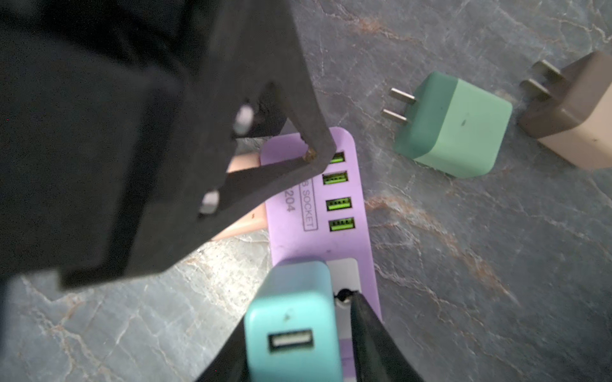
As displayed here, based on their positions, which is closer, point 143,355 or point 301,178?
point 301,178

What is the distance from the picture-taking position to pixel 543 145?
13.4cm

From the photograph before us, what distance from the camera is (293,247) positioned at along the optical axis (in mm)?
106

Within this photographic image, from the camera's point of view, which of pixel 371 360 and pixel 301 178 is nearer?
pixel 371 360

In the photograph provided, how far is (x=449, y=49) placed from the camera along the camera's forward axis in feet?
0.47

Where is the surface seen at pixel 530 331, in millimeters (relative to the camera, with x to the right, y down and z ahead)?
(128, 80, 124)

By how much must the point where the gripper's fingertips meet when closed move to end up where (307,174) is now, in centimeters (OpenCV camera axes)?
(0.1, -5.4, 0.2)

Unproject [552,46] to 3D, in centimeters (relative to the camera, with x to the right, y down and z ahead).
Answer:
(15.9, -8.4, 14.0)

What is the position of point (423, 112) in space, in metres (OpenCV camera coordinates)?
(0.060, -0.035, 0.113)

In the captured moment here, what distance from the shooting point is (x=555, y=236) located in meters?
0.13

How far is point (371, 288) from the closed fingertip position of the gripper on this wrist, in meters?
0.03

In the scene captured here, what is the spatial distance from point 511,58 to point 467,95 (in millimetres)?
66

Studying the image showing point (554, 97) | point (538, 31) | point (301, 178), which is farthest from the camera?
point (538, 31)

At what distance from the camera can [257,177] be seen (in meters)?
0.08

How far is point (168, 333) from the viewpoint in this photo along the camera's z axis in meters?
0.14

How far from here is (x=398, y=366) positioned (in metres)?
0.06

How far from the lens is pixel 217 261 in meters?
0.14

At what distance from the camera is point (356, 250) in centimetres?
10.4

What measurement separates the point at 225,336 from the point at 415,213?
0.14m

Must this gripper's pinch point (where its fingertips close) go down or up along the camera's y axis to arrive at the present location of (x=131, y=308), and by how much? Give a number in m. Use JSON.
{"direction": "down", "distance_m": 0.024}

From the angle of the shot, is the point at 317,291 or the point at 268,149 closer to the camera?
the point at 317,291

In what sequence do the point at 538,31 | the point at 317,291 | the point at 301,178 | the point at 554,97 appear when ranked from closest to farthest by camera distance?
1. the point at 317,291
2. the point at 301,178
3. the point at 554,97
4. the point at 538,31

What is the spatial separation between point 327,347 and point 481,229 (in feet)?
0.40

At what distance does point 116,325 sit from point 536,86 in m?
0.29

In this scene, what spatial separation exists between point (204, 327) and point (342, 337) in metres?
0.09

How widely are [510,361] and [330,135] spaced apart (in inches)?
6.28

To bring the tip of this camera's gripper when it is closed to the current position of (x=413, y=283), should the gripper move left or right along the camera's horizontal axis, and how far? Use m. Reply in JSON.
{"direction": "right", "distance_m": 0.064}
